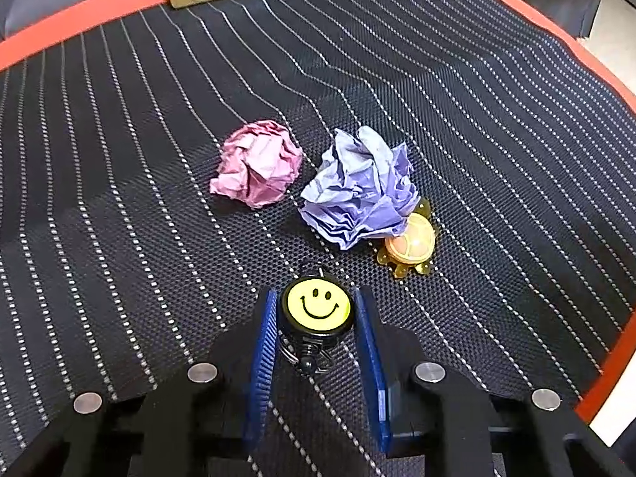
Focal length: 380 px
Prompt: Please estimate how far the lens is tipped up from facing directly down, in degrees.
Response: 28°.

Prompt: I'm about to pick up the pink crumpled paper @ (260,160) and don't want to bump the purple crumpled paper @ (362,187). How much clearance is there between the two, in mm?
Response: 11mm.

